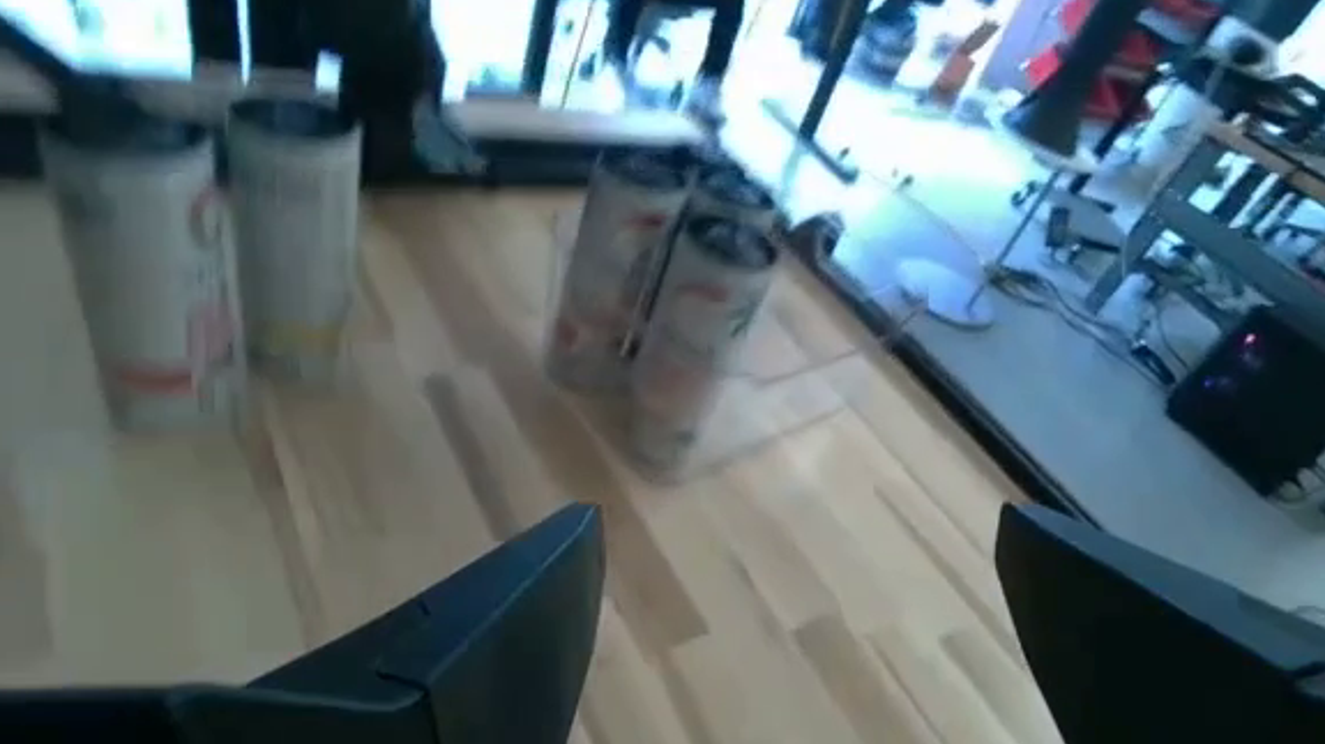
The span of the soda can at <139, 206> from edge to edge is 66 millimeters.
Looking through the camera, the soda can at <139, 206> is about 303 millimeters away.
